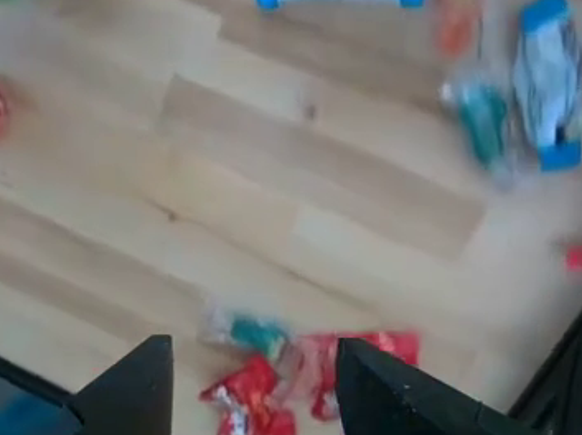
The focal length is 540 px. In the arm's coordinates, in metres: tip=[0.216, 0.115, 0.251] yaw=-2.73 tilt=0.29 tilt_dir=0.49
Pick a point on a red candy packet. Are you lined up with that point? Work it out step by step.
Red candy packet: pixel (256, 424)
Where the gripper would land: (354, 159)
Error right in the image ≈ -0.051 m
Error up in the image ≈ -0.197 m
Image right, in the arm's axes = (cos(yaw), sin(yaw)) = (cos(-2.73), sin(-2.73)) = (-0.916, -0.400)
Image up, in the arm's axes = (-sin(yaw), cos(yaw)) = (0.400, -0.916)
Move = error right × image right + error up × image up = -0.051 × (-0.916, -0.400) + (-0.197) × (0.400, -0.916) = (-0.032, 0.201) m
New position = tip + move = (0.216, 0.115) + (-0.032, 0.201) = (0.184, 0.316) m
Length of the move = √((-0.032)² + 0.201²) = 0.204 m
Lined up (within 0.02 m)? 0.204 ≥ 0.02, so no
